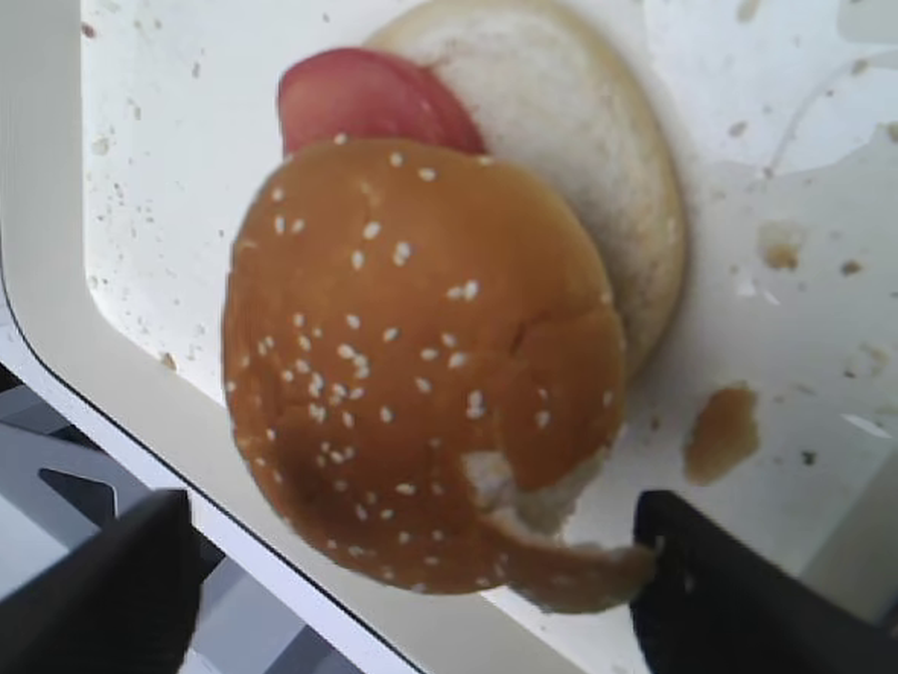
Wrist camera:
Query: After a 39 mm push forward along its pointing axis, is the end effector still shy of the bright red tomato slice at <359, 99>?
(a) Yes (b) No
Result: a
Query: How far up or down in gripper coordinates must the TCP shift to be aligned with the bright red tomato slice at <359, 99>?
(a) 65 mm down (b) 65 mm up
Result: b
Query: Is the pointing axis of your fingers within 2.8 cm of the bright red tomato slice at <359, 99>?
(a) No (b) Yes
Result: a
